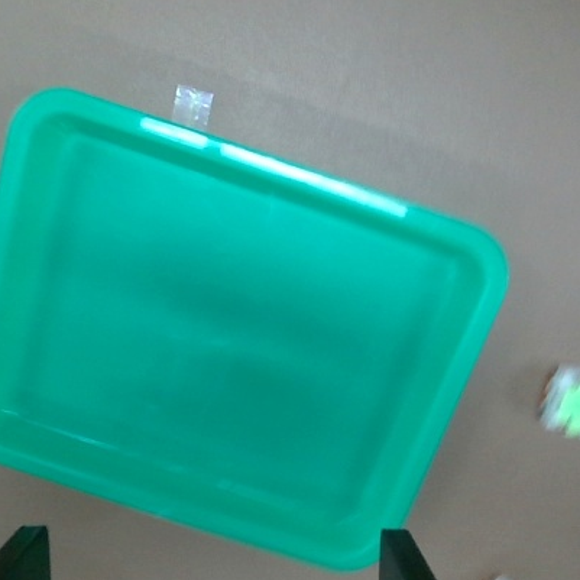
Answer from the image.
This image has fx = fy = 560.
Sighting down the gripper, is the empty green tray at 220,352 within 40 millimetres of that line? True or false?
Answer:
true
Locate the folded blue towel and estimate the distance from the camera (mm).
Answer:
not in this picture
